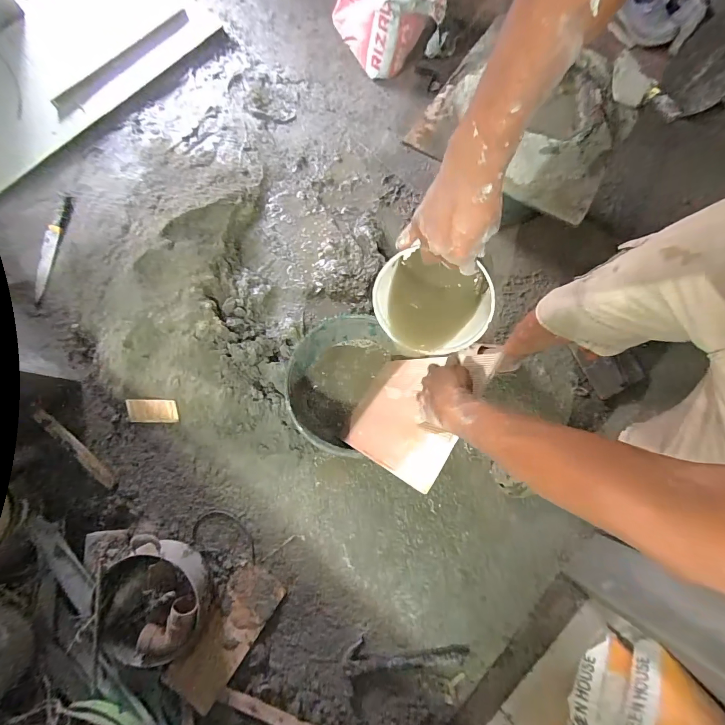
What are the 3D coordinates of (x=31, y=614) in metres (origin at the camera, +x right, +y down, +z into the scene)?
(-0.882, 0.674, 0.934)

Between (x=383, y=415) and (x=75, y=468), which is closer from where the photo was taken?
(x=383, y=415)

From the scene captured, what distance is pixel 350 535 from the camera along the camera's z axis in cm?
103.8

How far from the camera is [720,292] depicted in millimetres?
452

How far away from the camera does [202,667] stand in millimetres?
1010

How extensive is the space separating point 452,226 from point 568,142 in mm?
748

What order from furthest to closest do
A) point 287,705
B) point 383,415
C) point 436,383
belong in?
point 287,705 > point 383,415 > point 436,383

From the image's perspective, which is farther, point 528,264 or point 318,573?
point 528,264

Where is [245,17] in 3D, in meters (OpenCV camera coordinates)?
(-0.498, -1.472, 1.493)

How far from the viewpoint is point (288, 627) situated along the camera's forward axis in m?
1.01

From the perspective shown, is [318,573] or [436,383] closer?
[436,383]

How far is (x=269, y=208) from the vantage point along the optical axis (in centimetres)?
125.3

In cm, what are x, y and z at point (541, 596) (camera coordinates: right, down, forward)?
(54.0, 70.5, 105.4)

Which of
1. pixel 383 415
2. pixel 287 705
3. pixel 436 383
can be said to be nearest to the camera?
pixel 436 383

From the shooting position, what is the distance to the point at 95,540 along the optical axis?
103.7cm

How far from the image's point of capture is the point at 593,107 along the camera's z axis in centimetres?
88.7

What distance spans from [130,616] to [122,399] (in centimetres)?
60.2

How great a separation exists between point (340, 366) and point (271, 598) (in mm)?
713

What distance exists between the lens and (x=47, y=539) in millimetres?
991

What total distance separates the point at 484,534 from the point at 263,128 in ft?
5.32

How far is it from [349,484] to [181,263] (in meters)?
0.85

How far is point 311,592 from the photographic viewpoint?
102.5 cm

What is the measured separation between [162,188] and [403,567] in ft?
4.97
